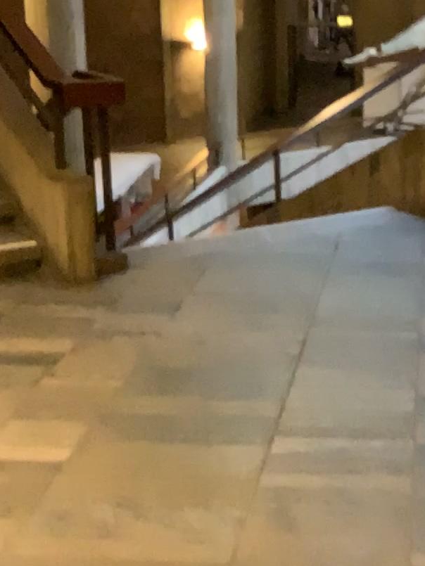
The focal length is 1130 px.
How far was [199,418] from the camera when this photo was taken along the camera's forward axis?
12.4 ft

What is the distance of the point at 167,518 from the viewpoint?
3108mm

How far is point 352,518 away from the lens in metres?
3.06

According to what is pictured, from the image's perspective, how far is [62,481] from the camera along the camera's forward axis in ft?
11.0

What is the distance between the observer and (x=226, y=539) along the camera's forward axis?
2.98 m

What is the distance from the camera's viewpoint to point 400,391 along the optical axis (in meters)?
3.90

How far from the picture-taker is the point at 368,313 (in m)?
4.64
